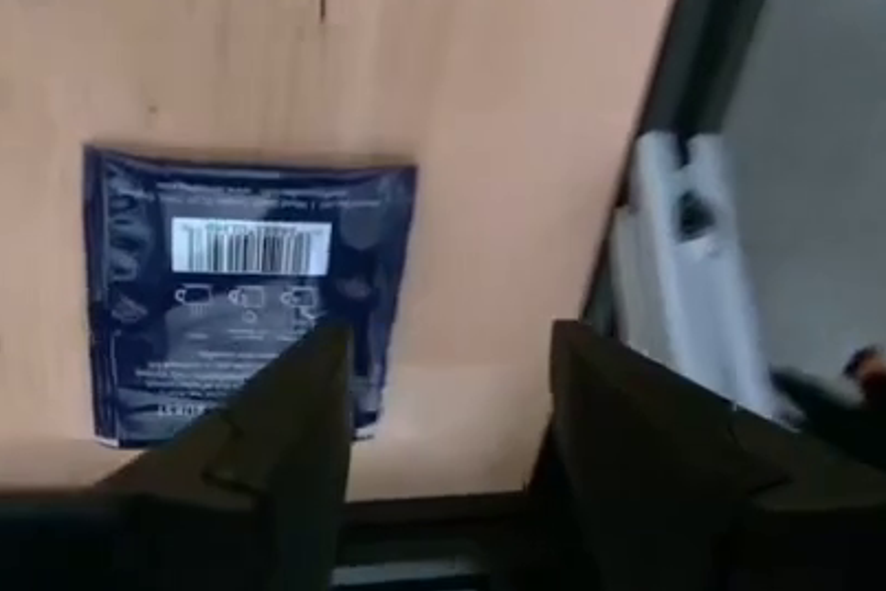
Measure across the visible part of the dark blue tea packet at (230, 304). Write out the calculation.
True size: about 6.7 cm
Edge pixels: (88, 296), (395, 315)
Apparent size = sqrt((395 - 88)^2 + (315 - 296)^2) = 308 px
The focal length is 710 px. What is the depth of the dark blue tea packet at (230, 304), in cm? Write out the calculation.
Distance = focal length * true size / apparent size = 710 * 6.7 / 308 = 15.4 cm
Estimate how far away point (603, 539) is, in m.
0.09
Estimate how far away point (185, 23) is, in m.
0.13
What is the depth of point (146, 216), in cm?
14.2
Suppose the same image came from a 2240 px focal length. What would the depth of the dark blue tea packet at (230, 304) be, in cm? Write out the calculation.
Distance = focal length * true size / apparent size = 2240 * 6.7 / 308 = 48.7 cm
